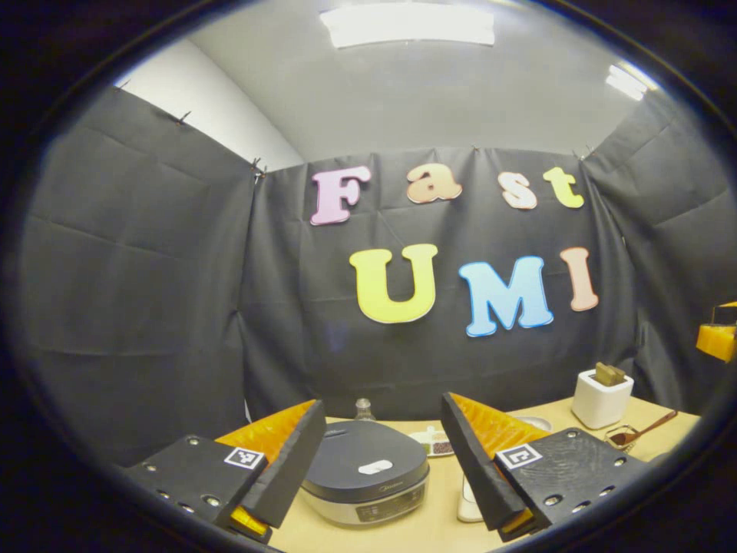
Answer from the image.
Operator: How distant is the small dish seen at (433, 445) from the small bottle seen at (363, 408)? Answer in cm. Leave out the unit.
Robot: 25.0
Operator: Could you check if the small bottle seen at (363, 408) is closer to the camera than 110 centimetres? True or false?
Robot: true
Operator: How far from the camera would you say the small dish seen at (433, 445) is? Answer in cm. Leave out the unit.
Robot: 53.7
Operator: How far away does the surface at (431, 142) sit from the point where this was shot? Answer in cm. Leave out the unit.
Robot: 262.8
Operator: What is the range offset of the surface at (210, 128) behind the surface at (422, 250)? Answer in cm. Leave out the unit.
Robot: 34.8
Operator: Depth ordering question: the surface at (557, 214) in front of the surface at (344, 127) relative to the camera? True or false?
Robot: true
